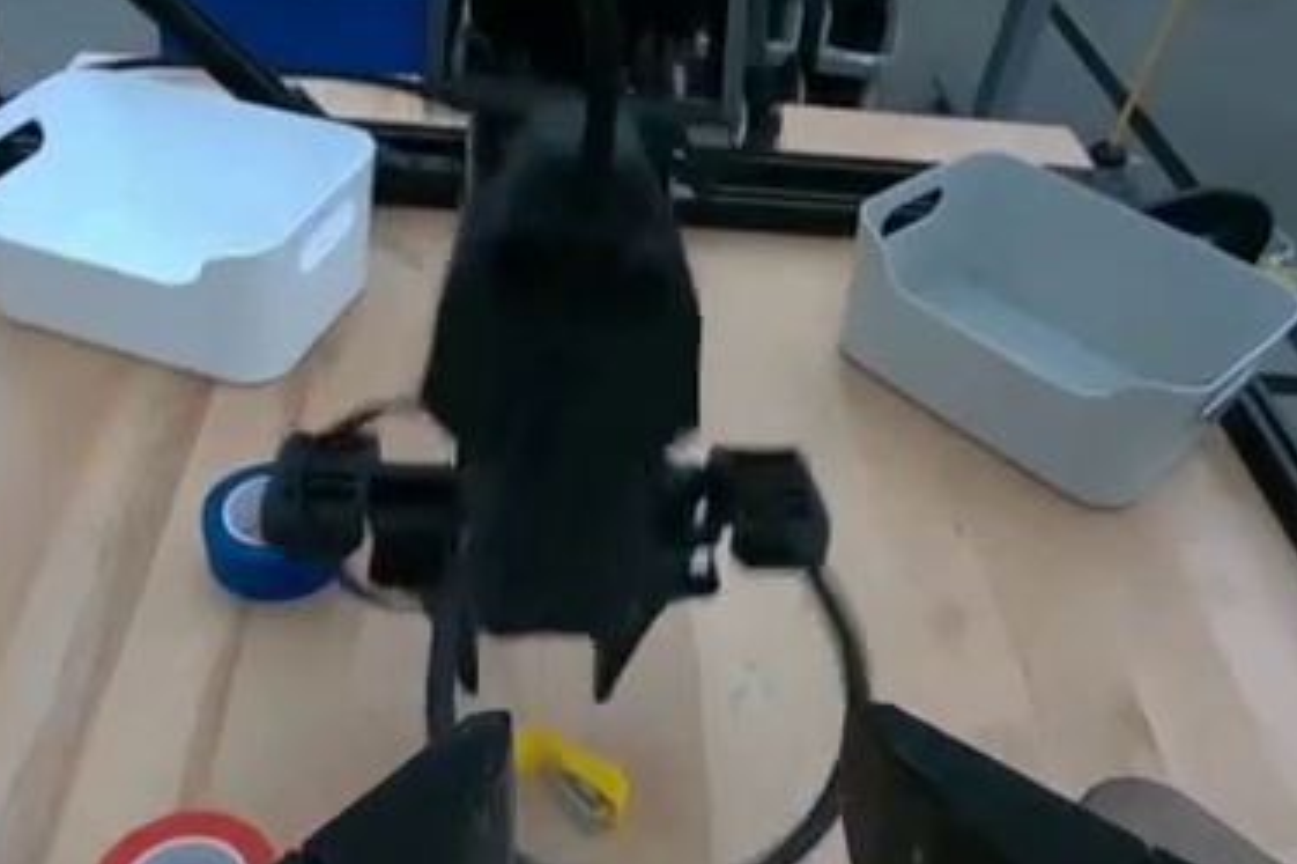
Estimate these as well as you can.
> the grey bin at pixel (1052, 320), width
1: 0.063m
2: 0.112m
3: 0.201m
3
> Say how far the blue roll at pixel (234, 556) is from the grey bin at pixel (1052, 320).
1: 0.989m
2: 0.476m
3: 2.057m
2
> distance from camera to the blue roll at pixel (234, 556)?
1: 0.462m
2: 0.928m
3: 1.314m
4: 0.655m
1
